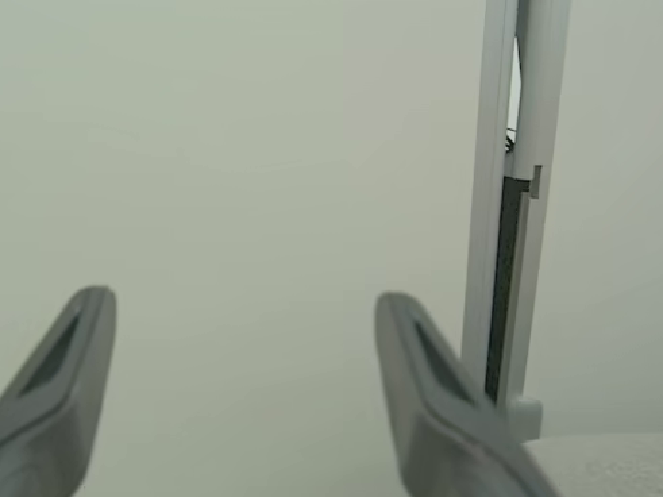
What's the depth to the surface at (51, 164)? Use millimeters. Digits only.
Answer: 663
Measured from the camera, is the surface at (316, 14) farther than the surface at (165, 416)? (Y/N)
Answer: N
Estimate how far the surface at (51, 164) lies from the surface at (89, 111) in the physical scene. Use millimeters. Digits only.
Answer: 69
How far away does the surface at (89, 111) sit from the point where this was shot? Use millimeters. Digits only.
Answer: 651
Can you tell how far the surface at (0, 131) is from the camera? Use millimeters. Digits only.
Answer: 649
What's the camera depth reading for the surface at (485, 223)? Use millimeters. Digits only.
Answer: 721
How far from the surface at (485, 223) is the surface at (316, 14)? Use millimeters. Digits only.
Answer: 275
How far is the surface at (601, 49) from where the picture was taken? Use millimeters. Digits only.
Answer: 675
